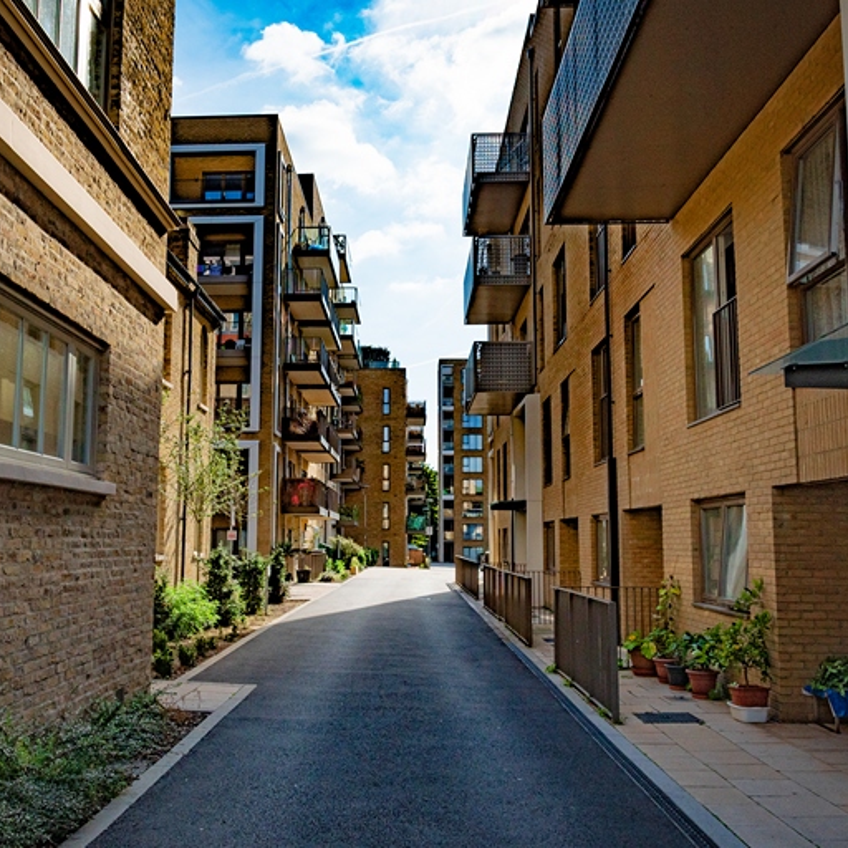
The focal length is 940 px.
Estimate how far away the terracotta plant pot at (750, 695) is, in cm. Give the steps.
Opposite edges: (730, 695), (770, 695)
True span ~ 35.6 cm
Span in pixels = 770 - 730 = 40 px
Distance from the camera = focal length * true span / span in pixels = 940 * 35.6 / 40 = 836.6 cm
